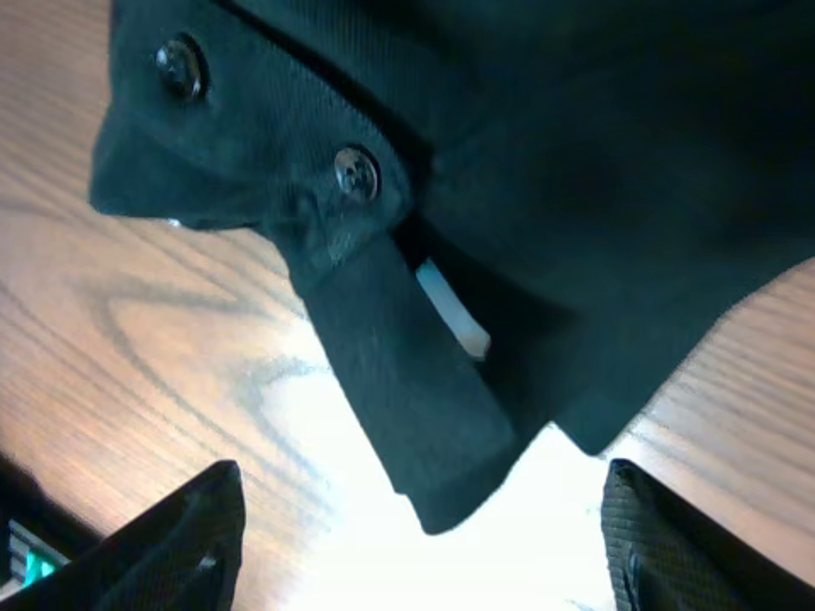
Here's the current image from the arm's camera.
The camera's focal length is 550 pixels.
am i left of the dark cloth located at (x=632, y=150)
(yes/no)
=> yes
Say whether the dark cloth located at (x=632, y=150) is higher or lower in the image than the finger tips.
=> higher
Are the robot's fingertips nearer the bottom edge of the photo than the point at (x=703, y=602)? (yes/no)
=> no
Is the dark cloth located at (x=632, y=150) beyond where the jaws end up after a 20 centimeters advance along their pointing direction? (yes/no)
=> no
